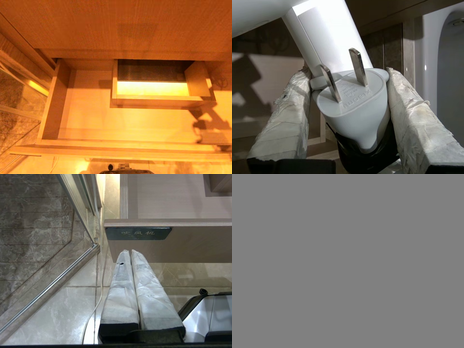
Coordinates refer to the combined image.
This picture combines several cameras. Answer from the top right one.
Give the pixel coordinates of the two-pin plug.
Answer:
(355, 106)

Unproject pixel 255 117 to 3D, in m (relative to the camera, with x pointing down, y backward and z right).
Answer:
(0.101, -0.570, -0.305)

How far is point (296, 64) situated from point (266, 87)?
0.14 meters

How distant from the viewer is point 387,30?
439 millimetres

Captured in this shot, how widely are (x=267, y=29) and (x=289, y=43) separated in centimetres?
8.9

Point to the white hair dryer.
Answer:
(328,36)

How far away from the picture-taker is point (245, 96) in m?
0.55

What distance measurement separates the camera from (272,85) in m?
0.61

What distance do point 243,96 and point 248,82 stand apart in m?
0.05

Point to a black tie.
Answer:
[364, 156]

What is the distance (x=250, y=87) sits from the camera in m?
0.56

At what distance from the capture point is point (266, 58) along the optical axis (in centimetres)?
60.3

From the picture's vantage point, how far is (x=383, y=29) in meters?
0.45

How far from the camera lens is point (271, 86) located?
610 mm

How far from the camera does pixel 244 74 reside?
21.87 inches

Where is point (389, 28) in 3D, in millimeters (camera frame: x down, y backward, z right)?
(-139, -434, 98)
